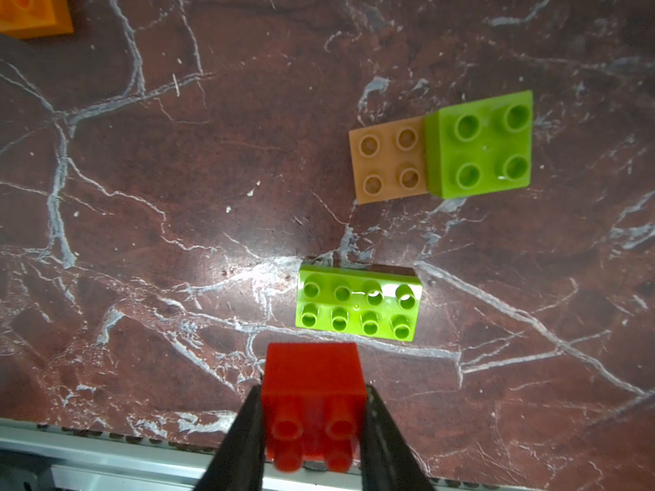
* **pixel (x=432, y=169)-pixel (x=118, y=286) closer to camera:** pixel (x=432, y=169)
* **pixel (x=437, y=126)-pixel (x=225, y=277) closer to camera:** pixel (x=437, y=126)
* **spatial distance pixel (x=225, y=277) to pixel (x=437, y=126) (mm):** 127
